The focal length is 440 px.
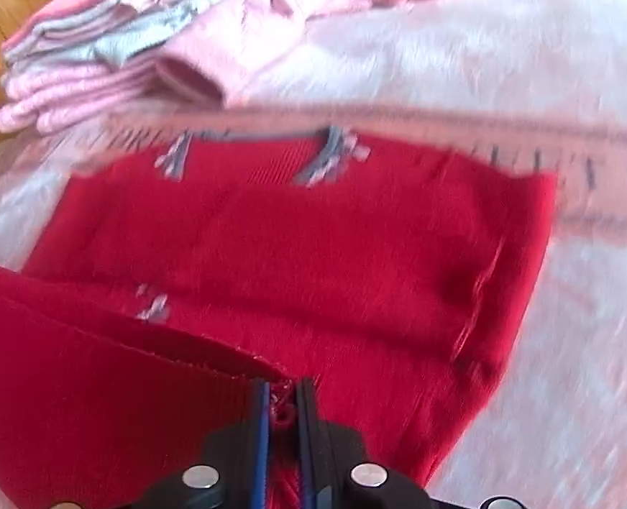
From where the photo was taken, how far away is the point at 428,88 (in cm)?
41.9

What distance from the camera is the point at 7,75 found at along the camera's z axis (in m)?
0.636

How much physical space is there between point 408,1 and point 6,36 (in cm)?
182.6

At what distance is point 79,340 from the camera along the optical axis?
170 millimetres

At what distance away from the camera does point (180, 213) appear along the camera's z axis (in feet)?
1.174

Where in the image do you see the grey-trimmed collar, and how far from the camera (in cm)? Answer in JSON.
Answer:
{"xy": [253, 136], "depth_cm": 43.2}

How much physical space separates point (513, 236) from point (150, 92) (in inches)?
22.06

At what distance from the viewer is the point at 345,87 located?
0.456 metres

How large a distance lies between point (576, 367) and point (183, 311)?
0.854ft

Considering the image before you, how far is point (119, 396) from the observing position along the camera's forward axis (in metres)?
0.151

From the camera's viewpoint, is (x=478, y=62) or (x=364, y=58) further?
(x=364, y=58)

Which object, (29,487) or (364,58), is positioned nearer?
(29,487)

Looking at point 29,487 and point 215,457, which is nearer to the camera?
point 215,457

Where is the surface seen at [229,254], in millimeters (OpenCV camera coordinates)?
(-61, 0, 317)

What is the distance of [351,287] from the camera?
11.09 inches

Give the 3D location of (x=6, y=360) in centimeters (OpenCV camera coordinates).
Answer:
(-14.6, 4.9, 17.0)

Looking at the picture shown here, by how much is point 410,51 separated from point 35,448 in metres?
0.521

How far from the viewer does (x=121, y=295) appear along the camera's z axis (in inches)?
13.23
